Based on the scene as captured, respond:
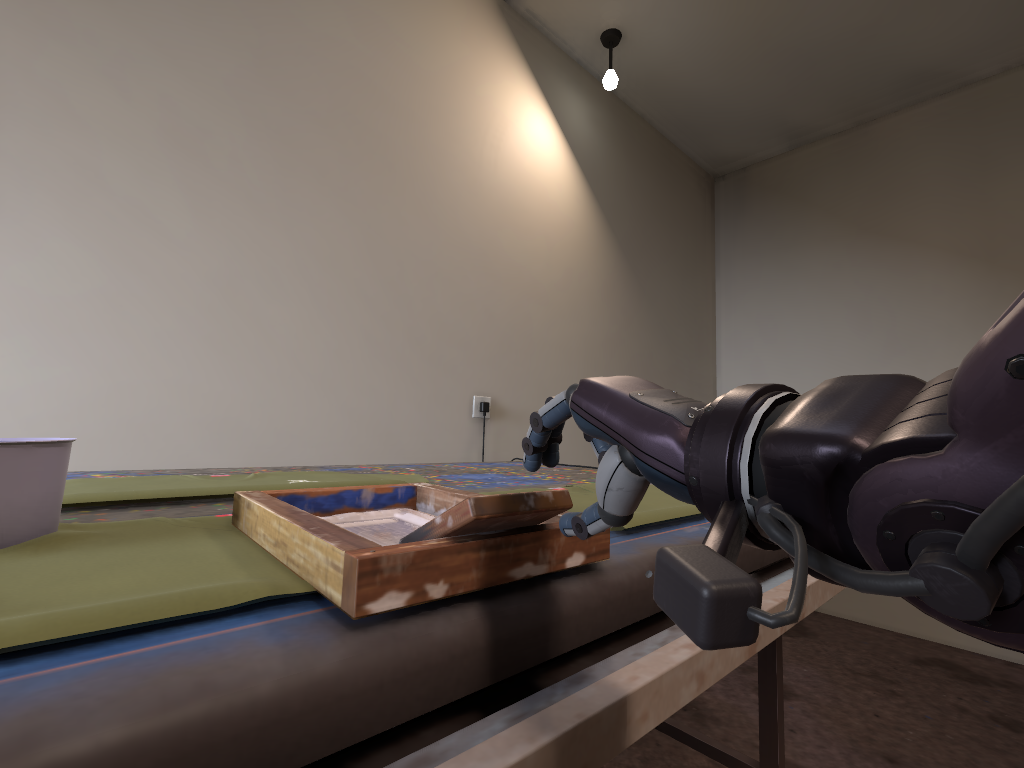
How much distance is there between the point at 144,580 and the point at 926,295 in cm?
329.7

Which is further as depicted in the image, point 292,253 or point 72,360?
point 292,253

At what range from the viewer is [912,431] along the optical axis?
0.413ft

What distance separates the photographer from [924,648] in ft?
7.47

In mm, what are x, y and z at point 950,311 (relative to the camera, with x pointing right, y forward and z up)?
(2214, 2424, 366)

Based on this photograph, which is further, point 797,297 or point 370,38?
point 797,297

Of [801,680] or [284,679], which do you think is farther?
[801,680]

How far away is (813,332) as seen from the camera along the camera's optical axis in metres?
2.87

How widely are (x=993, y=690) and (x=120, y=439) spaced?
3.13 meters

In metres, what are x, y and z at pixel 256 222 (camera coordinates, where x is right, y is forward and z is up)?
(-0.717, 1.347, 0.453)

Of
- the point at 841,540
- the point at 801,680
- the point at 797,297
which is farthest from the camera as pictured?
the point at 797,297

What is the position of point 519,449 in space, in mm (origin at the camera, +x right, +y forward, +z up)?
(31, 1989, -271)

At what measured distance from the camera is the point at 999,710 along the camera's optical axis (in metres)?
1.76

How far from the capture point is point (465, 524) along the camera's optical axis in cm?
29.8

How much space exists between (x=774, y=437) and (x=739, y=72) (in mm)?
2964

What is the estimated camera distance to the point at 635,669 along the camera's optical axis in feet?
1.00

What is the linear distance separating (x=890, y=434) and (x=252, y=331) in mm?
1457

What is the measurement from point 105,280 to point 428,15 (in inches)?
57.47

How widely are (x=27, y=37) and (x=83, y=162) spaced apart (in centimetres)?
26.6

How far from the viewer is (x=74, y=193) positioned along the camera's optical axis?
109.0 cm

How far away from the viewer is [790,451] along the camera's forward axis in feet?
0.49

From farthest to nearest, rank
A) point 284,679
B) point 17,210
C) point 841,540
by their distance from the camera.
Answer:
1. point 17,210
2. point 284,679
3. point 841,540

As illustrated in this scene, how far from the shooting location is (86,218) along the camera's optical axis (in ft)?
3.61
